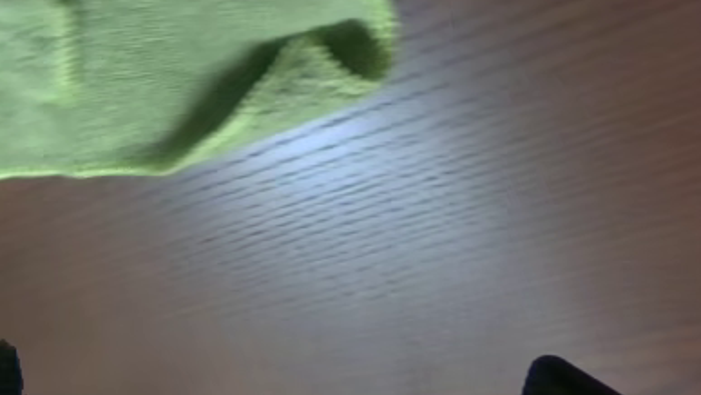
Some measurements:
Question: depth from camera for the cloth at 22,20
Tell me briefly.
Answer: 11.7cm, roughly.

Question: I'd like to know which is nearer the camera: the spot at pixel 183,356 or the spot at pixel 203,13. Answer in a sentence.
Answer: The spot at pixel 203,13 is closer.

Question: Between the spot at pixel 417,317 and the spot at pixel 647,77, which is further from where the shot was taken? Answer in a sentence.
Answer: The spot at pixel 417,317 is the more distant one.

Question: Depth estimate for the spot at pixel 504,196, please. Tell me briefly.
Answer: 18.2cm, roughly.

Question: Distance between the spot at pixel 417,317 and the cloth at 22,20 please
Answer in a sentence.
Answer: I get 16.0cm.

